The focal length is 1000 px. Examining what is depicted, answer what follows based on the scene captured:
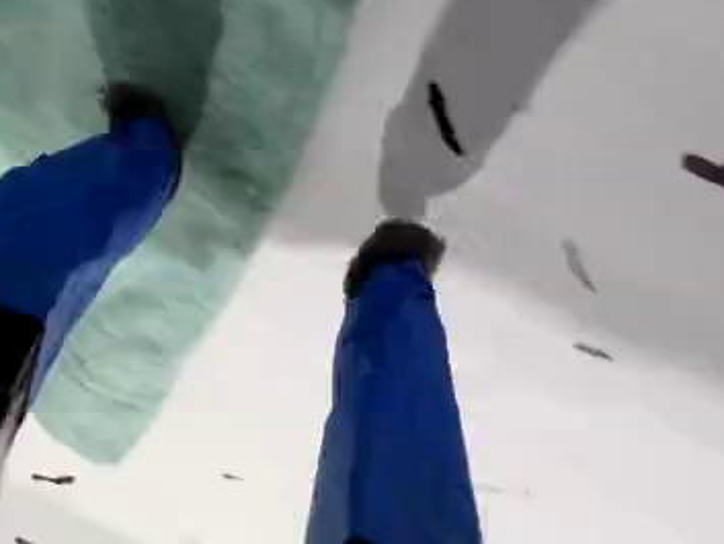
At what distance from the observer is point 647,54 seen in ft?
0.44

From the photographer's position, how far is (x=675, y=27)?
132 mm

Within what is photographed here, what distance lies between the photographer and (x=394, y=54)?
0.14 meters

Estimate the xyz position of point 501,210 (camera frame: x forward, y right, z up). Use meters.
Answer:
(0.154, 0.021, 0.009)

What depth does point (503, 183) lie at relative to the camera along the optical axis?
5.96 inches

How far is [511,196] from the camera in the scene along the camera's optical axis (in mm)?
152

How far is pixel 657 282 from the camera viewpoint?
0.15 meters

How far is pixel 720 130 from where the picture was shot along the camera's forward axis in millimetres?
138

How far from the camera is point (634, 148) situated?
0.14 m

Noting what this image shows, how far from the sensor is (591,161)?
5.72 inches

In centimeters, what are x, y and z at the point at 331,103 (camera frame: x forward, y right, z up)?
(15.2, -0.5, 2.5)
